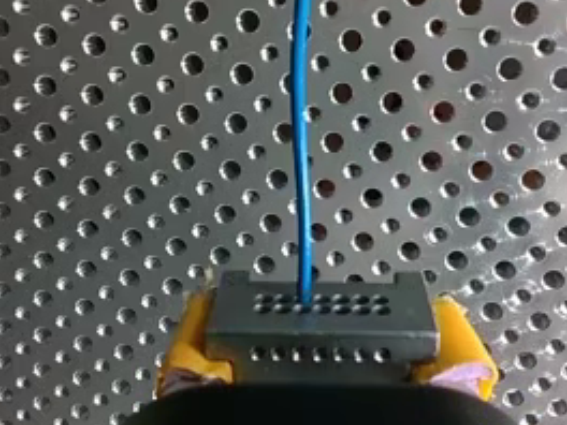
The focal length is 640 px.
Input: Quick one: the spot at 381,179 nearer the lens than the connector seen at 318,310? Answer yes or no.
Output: No.
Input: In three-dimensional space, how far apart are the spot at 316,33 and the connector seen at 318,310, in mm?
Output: 155mm.
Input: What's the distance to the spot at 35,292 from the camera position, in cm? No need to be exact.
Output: 31cm.
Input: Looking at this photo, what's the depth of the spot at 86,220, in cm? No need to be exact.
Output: 29cm.
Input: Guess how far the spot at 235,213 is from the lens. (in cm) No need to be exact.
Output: 28cm.
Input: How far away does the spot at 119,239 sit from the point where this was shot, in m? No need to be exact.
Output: 0.29m.
